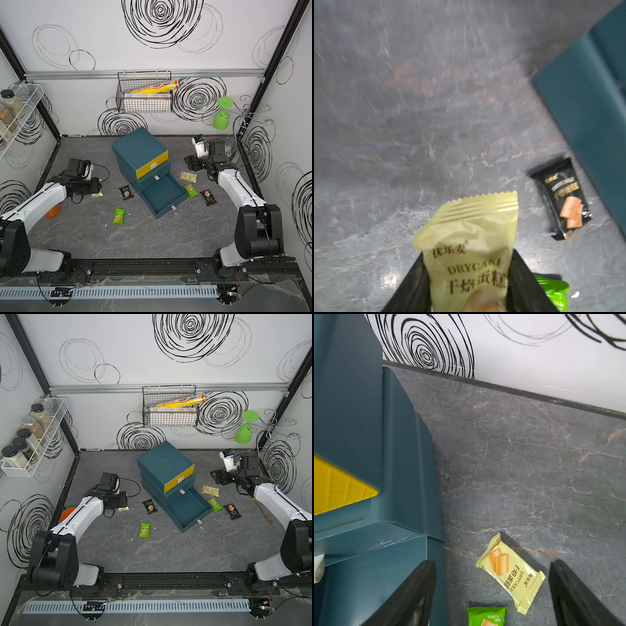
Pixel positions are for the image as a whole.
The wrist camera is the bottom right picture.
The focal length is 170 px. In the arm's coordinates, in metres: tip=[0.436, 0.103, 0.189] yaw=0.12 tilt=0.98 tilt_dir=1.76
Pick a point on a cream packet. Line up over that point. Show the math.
Cream packet: pixel (508, 572)
Going straight down, the gripper lands at: (506, 573)
Error right in the picture: about 0.003 m
Error up in the picture: about 0.001 m
Picture right, in the arm's axes = (cos(yaw), sin(yaw)) = (cos(0.12), sin(0.12)) = (0.993, 0.120)
Picture up, in the arm's axes = (-sin(yaw), cos(yaw)) = (-0.120, 0.993)
Move = error right * picture right + error up * picture up = 0.003 * (0.993, 0.120) + 0.001 * (-0.120, 0.993) = (0.003, 0.001) m
New position = tip + move = (0.436, 0.103) + (0.003, 0.001) = (0.439, 0.104) m
Distance to move = sqrt(0.003^2 + 0.001^2) = 0.003 m
Already lined up (within 0.02 m)? 0.003 < 0.02, so yes
